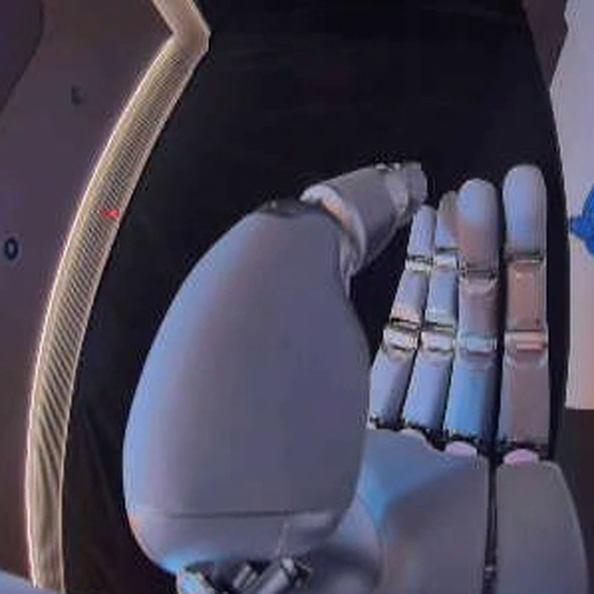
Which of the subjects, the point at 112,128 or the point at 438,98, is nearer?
the point at 438,98

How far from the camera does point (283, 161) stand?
0.88 m

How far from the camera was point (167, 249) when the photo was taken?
42.27 inches

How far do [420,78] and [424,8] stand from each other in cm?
36.1

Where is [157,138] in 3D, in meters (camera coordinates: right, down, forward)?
(-0.816, -0.693, 1.337)

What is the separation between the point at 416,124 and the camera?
0.69 meters

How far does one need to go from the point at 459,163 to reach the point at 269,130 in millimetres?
678

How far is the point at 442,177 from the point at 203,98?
1.19m

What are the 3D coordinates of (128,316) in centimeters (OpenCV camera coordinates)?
(-78.0, 8.4, 112.8)

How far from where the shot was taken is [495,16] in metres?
0.59

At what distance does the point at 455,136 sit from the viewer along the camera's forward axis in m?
0.63

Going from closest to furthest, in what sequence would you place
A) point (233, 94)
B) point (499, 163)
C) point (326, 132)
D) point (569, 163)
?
point (569, 163) → point (499, 163) → point (326, 132) → point (233, 94)

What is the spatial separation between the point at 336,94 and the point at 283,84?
265mm

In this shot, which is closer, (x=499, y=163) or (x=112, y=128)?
(x=499, y=163)

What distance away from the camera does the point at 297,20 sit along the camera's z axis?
103.2cm

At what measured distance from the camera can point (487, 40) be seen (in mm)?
614

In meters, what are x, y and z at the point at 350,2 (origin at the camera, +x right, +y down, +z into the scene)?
(0.200, -1.063, 0.911)

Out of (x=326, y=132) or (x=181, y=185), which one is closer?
(x=326, y=132)

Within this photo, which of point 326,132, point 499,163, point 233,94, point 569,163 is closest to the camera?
point 569,163

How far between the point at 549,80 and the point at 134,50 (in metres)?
1.91

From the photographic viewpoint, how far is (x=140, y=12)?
115.5cm

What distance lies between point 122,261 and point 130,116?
66.8cm

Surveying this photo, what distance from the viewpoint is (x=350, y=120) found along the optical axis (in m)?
0.79
